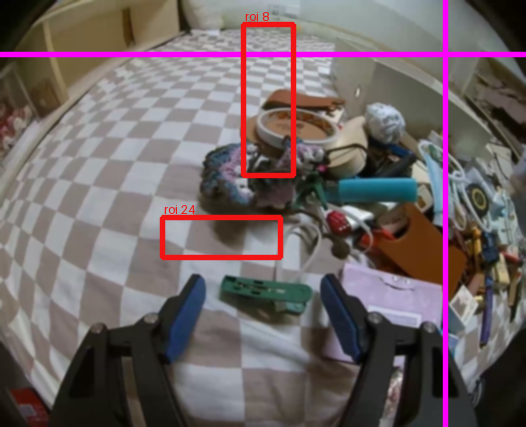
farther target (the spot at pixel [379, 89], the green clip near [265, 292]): the spot at pixel [379, 89]
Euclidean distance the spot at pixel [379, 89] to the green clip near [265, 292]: 10.9 in
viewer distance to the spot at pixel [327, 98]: 9.3 in
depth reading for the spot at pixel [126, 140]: 7.3 in
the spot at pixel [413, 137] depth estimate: 9.4 in
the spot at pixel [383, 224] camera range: 5.7 in
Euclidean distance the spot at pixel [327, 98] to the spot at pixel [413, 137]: 6.0 in
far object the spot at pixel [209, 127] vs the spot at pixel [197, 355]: the spot at pixel [209, 127]
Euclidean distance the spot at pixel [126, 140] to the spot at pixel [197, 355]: 8.9 in
